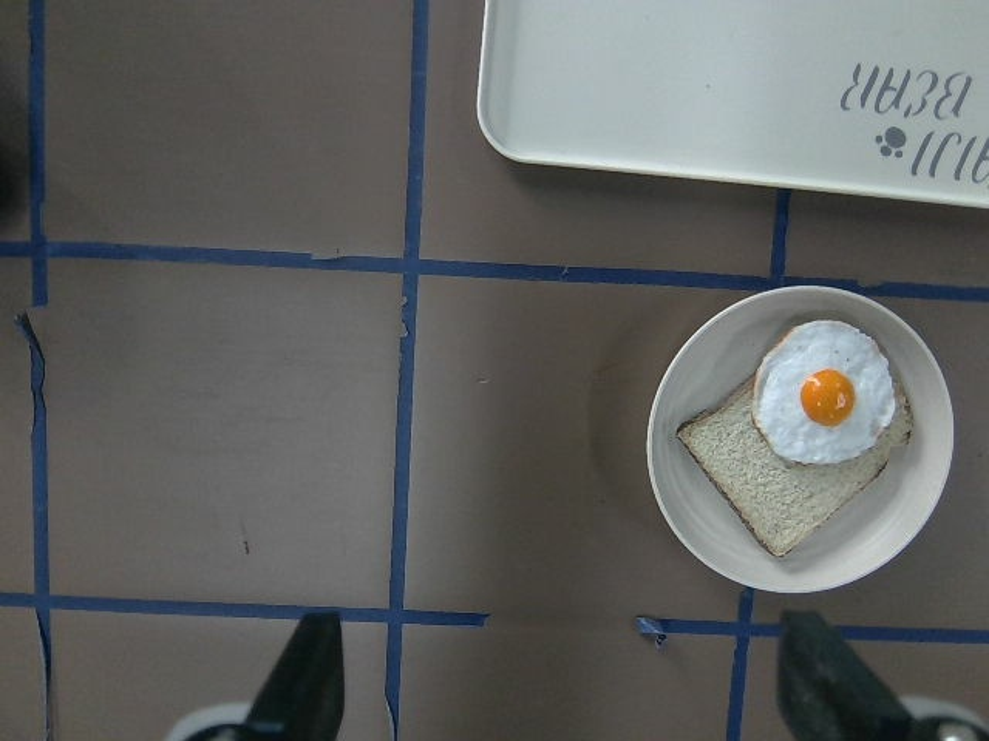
> Set the gripper width for the plate at pixel column 881, row 521: how wide is it?
About 7.8 inches.
